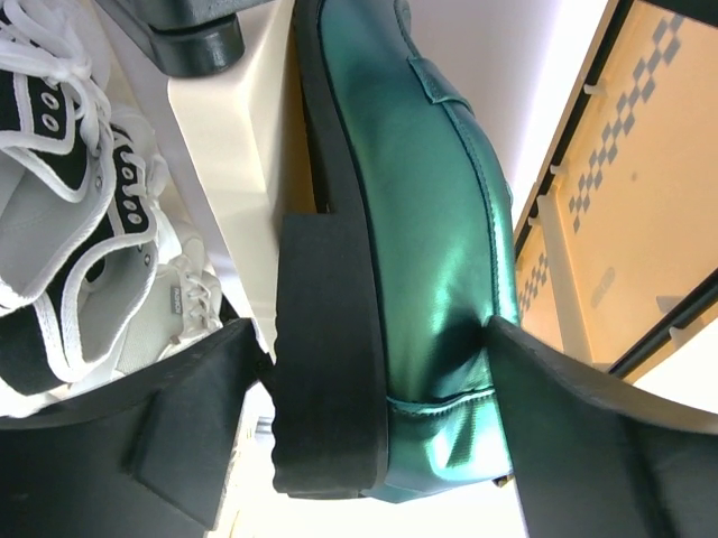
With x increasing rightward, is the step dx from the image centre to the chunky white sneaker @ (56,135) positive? No.
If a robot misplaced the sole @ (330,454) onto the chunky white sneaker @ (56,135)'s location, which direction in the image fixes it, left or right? Right.
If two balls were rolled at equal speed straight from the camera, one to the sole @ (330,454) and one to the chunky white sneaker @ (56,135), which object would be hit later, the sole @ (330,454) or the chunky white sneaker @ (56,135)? The chunky white sneaker.
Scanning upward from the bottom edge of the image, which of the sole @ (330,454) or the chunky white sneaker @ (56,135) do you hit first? The sole.
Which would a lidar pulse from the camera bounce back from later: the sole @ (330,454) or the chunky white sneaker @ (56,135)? The chunky white sneaker.
